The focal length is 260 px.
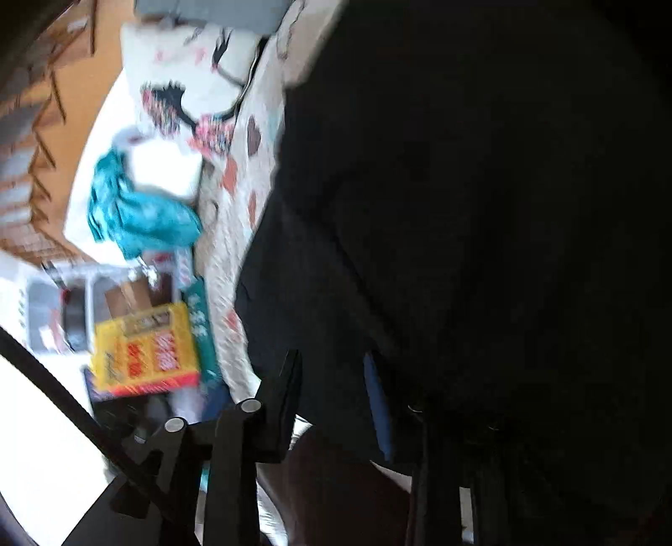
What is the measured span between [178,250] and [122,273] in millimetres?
486

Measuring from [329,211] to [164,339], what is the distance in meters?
0.733

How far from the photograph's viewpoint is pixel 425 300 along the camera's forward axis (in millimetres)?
92

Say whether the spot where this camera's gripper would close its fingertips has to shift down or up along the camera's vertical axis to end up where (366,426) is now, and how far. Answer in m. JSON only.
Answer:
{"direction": "down", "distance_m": 0.045}

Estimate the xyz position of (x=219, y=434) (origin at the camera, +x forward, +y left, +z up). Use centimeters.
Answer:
(6.1, 3.3, -4.3)

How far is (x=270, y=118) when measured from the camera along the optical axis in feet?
0.904

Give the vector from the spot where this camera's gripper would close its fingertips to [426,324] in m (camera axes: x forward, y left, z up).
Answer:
(-0.037, -0.034, 0.023)

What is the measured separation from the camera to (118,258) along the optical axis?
2.723ft

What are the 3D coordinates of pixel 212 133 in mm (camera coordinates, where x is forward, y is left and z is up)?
(414, 244, 316)

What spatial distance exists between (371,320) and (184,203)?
807mm

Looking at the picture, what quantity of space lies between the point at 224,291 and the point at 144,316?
14.01 inches

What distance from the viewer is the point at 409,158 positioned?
3.33 inches

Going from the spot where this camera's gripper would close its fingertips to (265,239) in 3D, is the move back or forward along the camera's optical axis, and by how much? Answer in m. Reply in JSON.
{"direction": "forward", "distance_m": 0.082}

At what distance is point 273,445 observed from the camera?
6.4 cm

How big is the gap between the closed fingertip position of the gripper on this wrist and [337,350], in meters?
0.020

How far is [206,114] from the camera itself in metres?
0.366

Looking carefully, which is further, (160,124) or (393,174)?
(160,124)

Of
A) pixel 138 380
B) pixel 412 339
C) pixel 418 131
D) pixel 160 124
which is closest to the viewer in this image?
pixel 418 131

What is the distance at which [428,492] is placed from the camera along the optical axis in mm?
43

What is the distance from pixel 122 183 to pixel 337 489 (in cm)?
89.0

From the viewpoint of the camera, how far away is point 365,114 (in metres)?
0.093

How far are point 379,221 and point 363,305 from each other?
0.132ft

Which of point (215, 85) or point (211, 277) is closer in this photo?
point (215, 85)

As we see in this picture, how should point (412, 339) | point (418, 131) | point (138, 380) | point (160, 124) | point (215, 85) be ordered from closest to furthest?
1. point (418, 131)
2. point (412, 339)
3. point (215, 85)
4. point (160, 124)
5. point (138, 380)

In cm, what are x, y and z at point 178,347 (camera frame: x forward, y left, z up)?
(64.3, 44.9, -17.0)

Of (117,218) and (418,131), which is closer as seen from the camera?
(418,131)

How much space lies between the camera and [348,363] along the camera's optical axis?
0.142m
